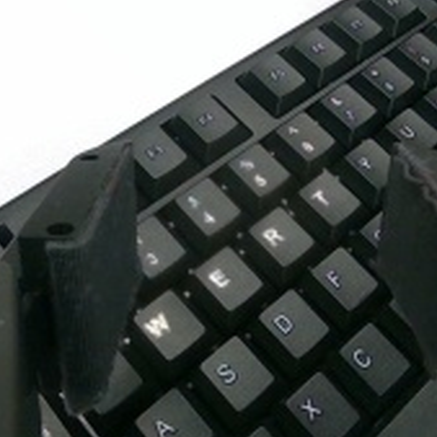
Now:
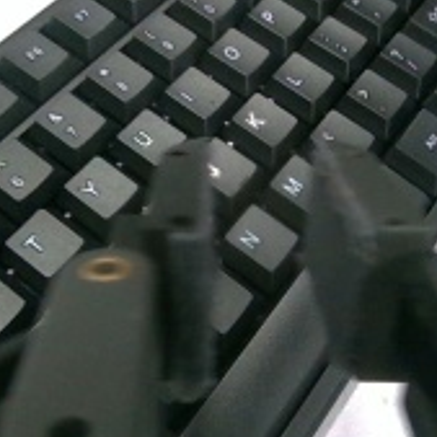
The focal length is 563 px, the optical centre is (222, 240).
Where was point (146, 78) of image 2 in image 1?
[409, 83]
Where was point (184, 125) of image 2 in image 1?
out of view
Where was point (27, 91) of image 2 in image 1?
[309, 77]
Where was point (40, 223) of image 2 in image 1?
[326, 182]
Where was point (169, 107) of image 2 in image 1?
[426, 110]
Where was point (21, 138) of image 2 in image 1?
[304, 113]
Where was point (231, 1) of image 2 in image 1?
out of view
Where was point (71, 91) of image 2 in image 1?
[345, 83]
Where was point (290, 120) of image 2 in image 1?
out of view
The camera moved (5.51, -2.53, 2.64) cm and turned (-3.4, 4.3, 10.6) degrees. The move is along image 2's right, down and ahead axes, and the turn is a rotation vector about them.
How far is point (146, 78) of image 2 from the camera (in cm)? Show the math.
Same point in image 1: (409, 83)
Lens distortion: small
Without the rotation = (409, 83) rotated by (3.4, -4.3, -10.6) degrees = (332, 22)
Shift in x = 332 − 146 = 186 px
Pixels from centre = 332 − 222 = 110 px
Depth = (focal length × move right − pixels from centre × move ahead) / shift = (563 × 5.51 − 110 × 2.64) / 186 = (3102.13 − 290.4) / 186 = 2811.73 / 186 = 15.1 cm
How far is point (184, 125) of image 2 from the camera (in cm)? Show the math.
Same point in image 1: out of view, so can't triangulate
Estimated depth ≈ 14.9 cm
